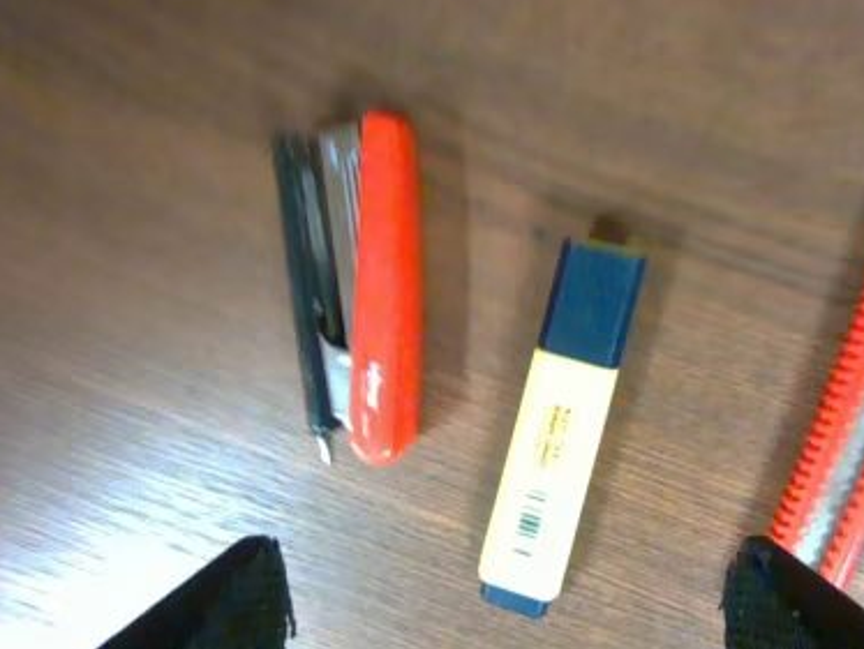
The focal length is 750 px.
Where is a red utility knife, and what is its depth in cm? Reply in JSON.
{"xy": [347, 167], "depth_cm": 22.5}
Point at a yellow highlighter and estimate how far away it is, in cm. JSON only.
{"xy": [599, 269], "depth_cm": 21.2}
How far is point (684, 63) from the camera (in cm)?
21.9
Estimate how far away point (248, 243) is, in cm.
25.0
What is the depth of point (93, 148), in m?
0.26
